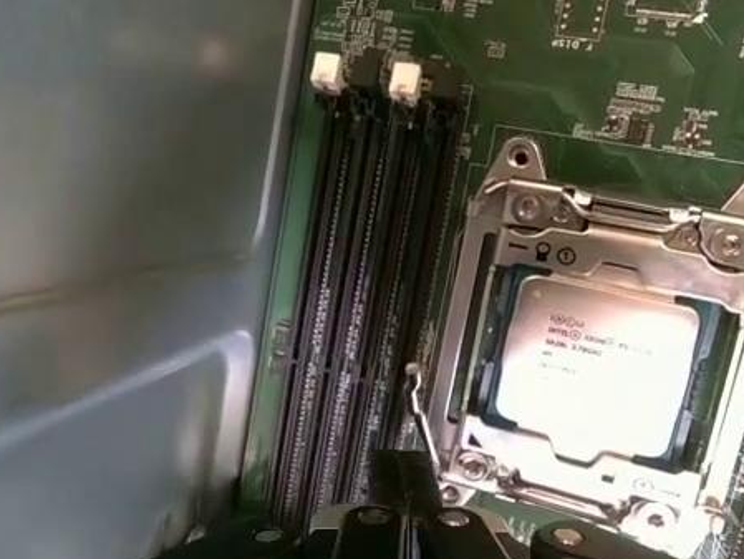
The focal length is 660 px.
distance from camera to the green motherboard? Answer in meters. Answer in JSON. Answer: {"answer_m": 0.155}
distance from camera to the cpu? Answer in meters. Answer in JSON. Answer: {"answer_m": 0.159}
I'm about to grab the cpu. How wide is it? Answer in meters. Answer in JSON. Answer: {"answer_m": 0.043}
